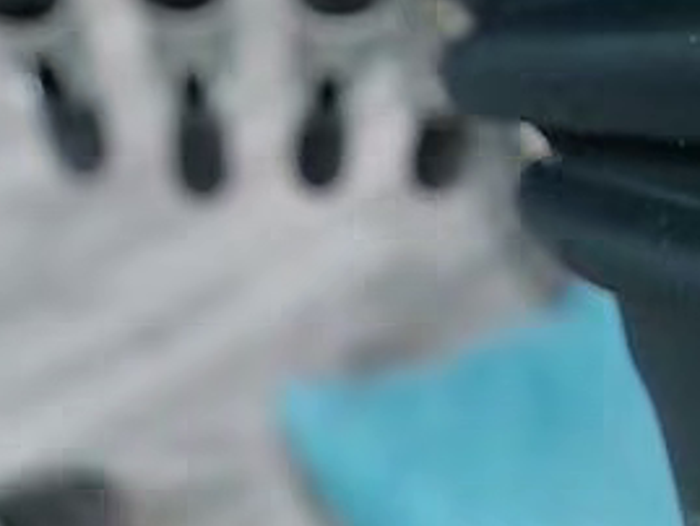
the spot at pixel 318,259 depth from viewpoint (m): 0.591
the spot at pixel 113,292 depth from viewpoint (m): 0.547
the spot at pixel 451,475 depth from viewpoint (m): 0.501
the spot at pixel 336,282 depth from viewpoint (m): 0.586
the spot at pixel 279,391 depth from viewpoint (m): 0.544
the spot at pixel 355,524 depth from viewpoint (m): 0.502
